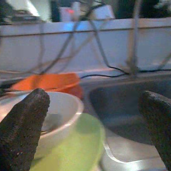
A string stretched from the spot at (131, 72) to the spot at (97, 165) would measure 46cm.
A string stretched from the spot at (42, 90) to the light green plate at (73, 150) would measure 16cm.
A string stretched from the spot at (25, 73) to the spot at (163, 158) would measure 56cm.
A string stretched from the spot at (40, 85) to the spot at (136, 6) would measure 44cm.
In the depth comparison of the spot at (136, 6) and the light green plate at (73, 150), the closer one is the light green plate at (73, 150).
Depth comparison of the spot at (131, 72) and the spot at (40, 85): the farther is the spot at (131, 72).
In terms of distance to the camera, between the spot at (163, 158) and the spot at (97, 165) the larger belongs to the spot at (97, 165).
